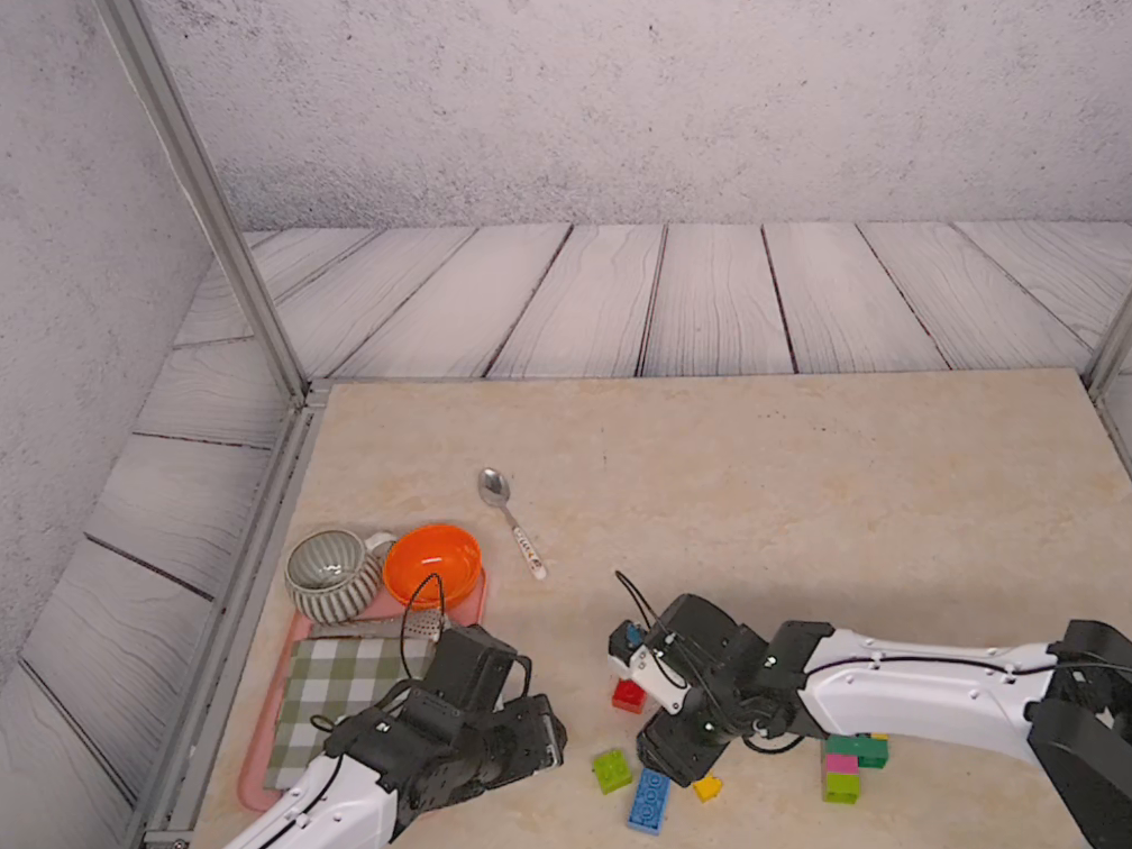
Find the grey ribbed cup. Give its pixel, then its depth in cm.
(334, 576), 101.8 cm
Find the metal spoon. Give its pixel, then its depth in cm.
(493, 483), 109.5 cm
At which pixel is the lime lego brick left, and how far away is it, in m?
(613, 770), 0.859 m
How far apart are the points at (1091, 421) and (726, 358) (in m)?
0.521
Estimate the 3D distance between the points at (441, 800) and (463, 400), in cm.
70.0
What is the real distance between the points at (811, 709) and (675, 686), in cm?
17.2
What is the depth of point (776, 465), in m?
1.143
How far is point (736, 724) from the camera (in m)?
0.718
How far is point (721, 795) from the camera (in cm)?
85.7
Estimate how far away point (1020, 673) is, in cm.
51.0
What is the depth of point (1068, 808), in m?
0.488
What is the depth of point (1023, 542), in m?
1.059
